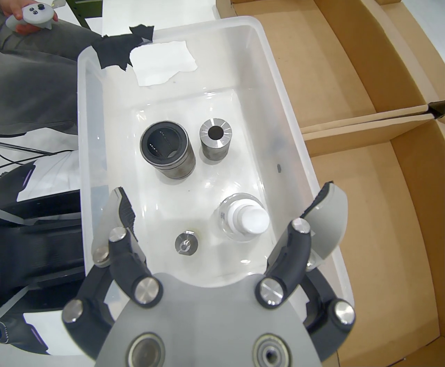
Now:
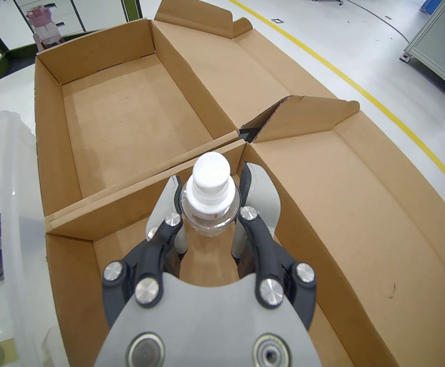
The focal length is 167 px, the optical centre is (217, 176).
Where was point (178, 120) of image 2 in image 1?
[340, 75]
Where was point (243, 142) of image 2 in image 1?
[430, 117]
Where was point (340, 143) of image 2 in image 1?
out of view
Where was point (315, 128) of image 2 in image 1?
out of view
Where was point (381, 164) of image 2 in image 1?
out of view
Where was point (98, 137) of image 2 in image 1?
hidden
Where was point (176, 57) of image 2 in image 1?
[361, 13]
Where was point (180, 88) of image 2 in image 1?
[342, 42]
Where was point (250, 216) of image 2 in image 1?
moved
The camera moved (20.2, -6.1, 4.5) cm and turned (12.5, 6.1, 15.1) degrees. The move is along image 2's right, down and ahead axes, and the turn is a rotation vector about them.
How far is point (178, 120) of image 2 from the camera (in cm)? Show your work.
In image 1: (340, 75)
Lens distortion: too large to triangulate
Depth by eye ≈ 27.6 cm
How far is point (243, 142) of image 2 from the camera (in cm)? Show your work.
In image 1: (430, 117)
Lens distortion: too large to triangulate
Depth by eye ≈ 17.8 cm
